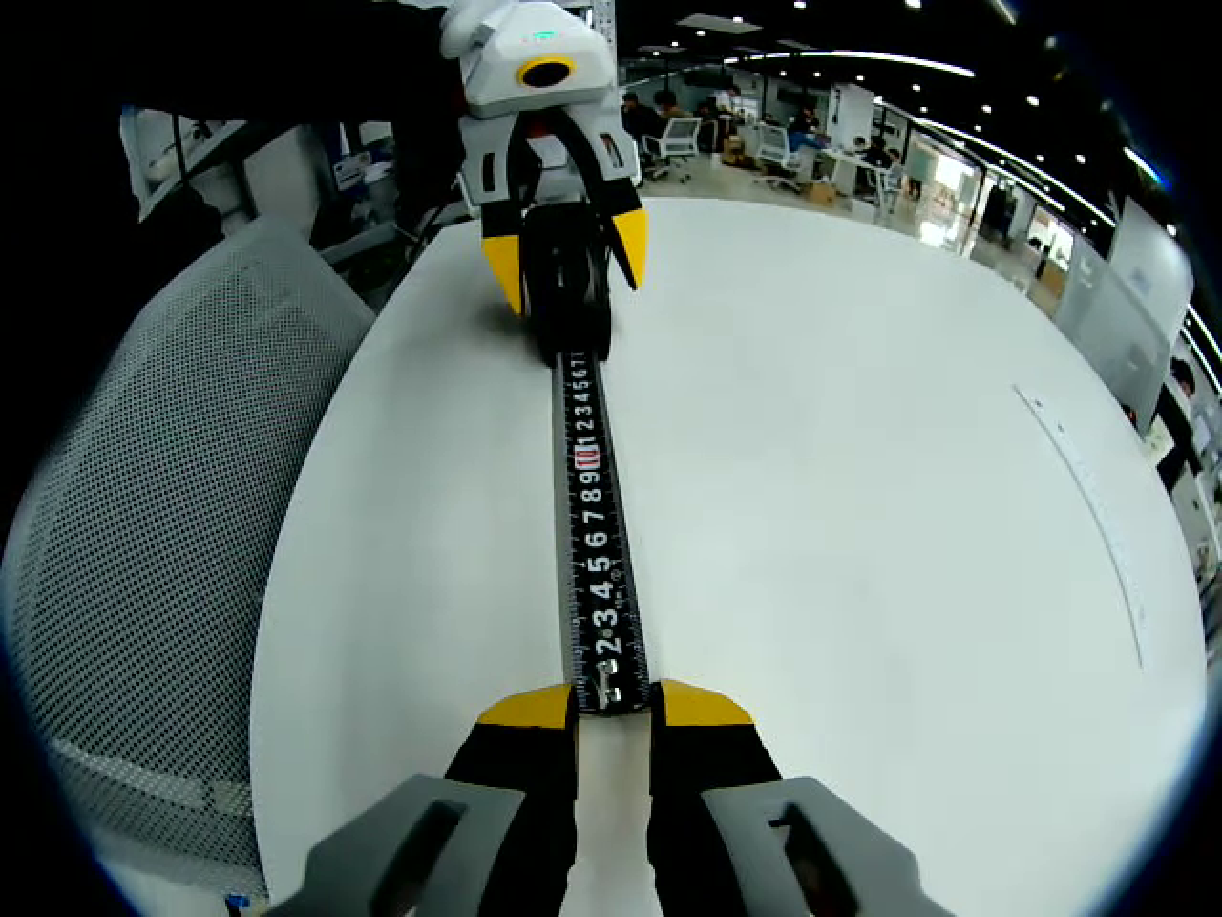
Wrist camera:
From the lens, the chunky black tape measure is about 13.0 cm away.
To fit around the chunky black tape measure, the fingers should spread 2.4 cm.
